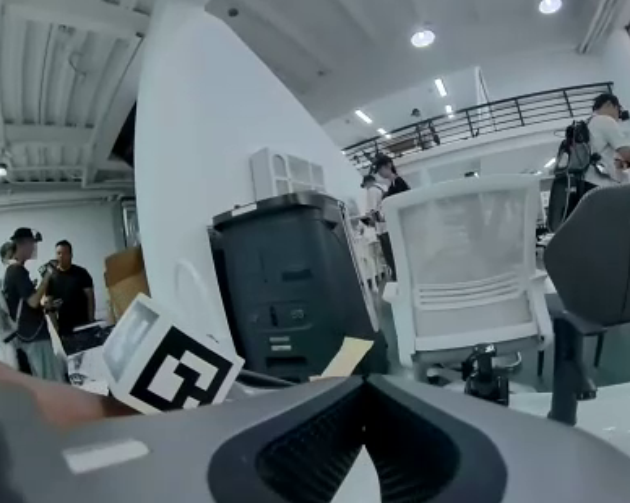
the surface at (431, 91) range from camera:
184.3 in
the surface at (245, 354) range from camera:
42.7 in
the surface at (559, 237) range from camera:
17.4 in
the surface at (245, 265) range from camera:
41.5 in
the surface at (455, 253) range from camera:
24.3 in
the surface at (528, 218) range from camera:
20.0 in
